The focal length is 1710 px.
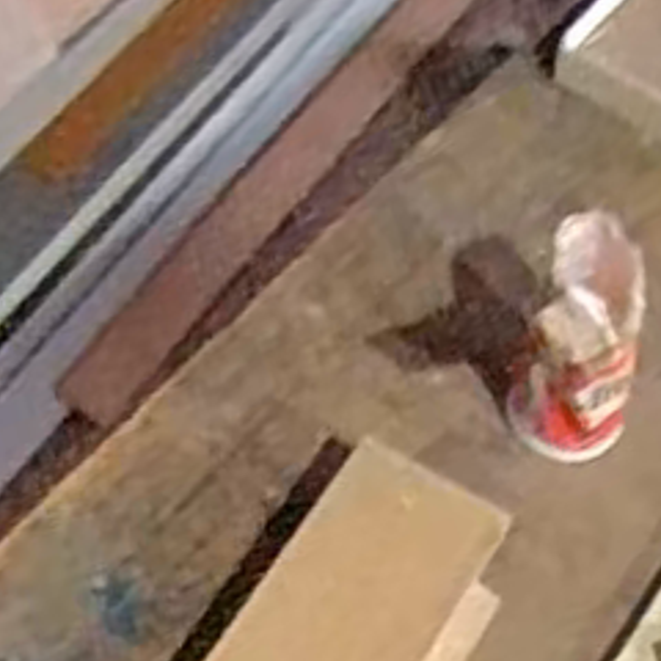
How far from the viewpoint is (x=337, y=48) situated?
1719 millimetres

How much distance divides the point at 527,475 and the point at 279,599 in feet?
0.377

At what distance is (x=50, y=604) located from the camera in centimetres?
54.5

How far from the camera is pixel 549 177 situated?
678mm

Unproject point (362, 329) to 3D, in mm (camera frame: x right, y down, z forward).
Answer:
(12, 0, 626)

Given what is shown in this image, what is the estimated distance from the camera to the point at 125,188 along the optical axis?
1586mm

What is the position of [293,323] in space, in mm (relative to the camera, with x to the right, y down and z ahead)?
(-13, -2, 622)

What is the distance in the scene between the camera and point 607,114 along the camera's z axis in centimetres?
69.7

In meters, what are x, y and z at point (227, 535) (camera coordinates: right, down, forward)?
(-0.034, 0.068, 0.568)

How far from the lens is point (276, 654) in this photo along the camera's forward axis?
1.667ft

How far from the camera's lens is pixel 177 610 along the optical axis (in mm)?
547

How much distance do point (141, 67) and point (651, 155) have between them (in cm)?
101.8

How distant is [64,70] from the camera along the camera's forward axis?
1.615 m

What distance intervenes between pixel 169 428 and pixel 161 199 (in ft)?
3.356

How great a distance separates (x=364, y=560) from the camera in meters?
0.530

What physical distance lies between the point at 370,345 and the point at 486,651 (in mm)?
128

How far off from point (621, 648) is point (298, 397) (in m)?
0.144
